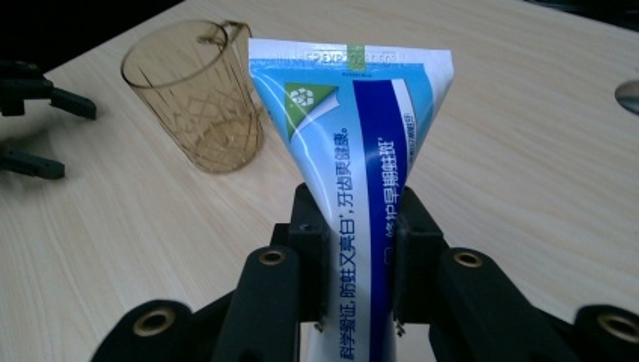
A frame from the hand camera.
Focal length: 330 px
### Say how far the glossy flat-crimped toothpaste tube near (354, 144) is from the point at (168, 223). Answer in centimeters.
Estimated: 23.4 cm.

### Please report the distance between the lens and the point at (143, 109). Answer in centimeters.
36.0 cm or so.

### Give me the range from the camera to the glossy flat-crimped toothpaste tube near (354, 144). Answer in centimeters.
Depth: 8.2 cm.

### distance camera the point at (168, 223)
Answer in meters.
Estimated at 0.270 m.

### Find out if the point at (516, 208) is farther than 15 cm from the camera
Yes

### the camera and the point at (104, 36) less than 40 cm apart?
No

